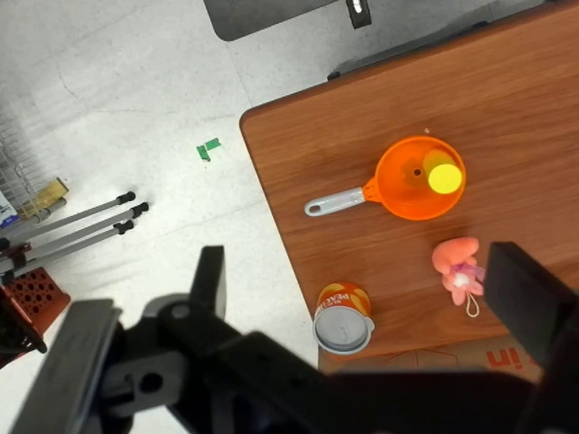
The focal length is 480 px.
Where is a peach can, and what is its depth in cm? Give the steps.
Position in the image: (344, 325)
Edge pixels: (343, 283), (343, 355)
Apparent size = 355 - 283 = 72 px
True size ≈ 8.4 cm
Depth = focal length · true size / apparent size = 480 · 8.4 / 72 = 56.0 cm
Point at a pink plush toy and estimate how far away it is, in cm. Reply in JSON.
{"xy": [452, 262], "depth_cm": 53.8}
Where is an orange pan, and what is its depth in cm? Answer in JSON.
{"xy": [402, 198], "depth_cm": 53.7}
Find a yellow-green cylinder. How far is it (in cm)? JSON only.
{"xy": [444, 178], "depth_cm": 45.2}
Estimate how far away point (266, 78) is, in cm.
126.2
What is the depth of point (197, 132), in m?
1.36
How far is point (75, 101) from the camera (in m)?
1.39
